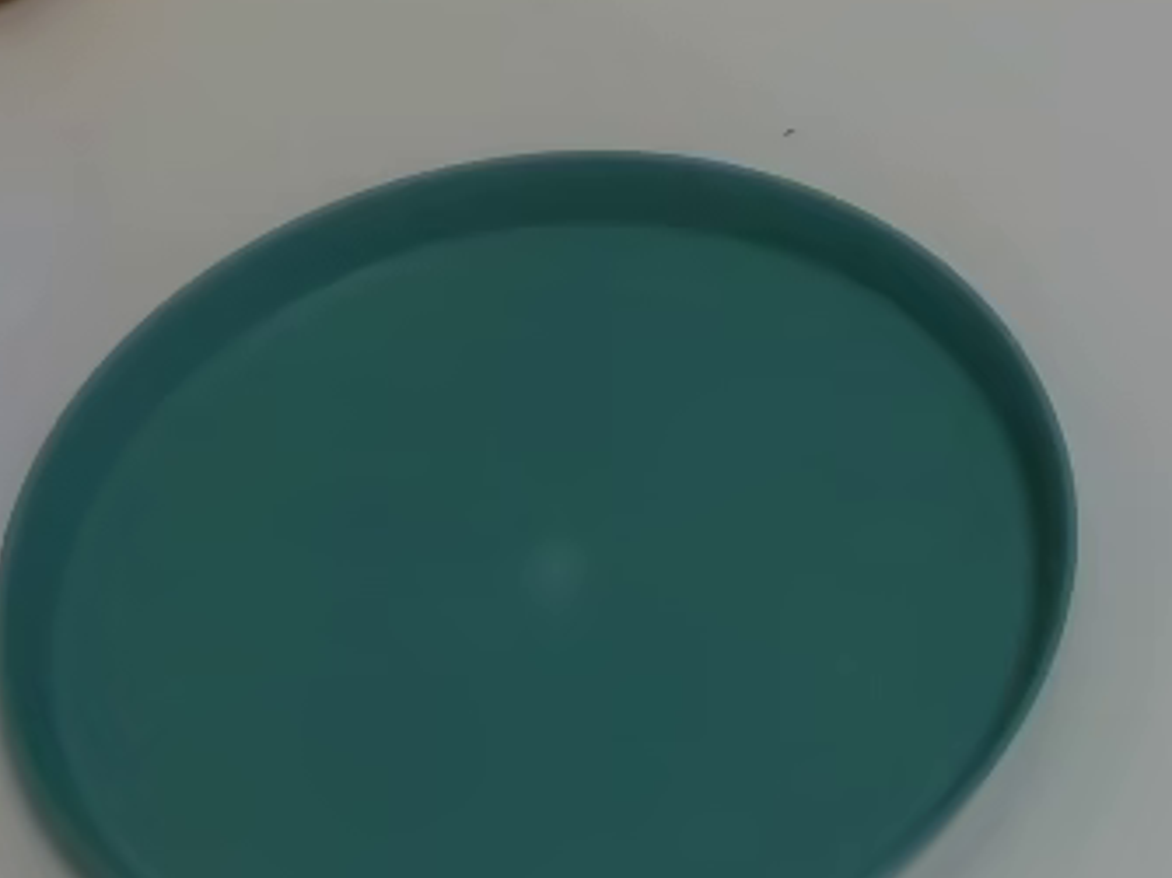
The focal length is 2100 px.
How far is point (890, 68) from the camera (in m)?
0.556
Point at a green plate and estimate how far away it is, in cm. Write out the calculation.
Pixel: (537, 582)
Endpoints: (10, 720), (1062, 457)
Apparent span = √((1062 - 10)² + (720 - 457)²) = 1084 px
Physical span ≈ 22.7 cm
Distance = focal length · physical span / apparent span = 2100 · 22.7 / 1084 = 44.0 cm
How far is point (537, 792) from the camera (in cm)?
42.6
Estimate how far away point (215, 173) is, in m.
0.544
